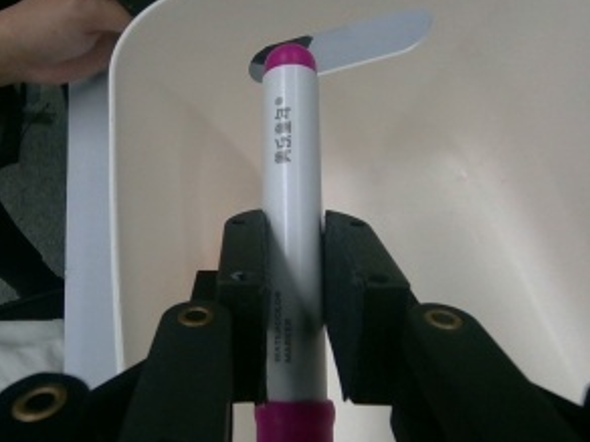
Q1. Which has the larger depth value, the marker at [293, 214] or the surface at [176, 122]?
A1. the surface at [176, 122]

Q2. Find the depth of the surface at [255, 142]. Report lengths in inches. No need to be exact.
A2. 10 inches

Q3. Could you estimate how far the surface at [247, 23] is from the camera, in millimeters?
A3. 178 millimeters

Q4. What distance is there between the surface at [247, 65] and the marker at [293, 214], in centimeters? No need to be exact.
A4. 12 centimeters

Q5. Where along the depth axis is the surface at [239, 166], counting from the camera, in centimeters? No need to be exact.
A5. 25 centimeters

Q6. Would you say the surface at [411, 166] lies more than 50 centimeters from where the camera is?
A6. no

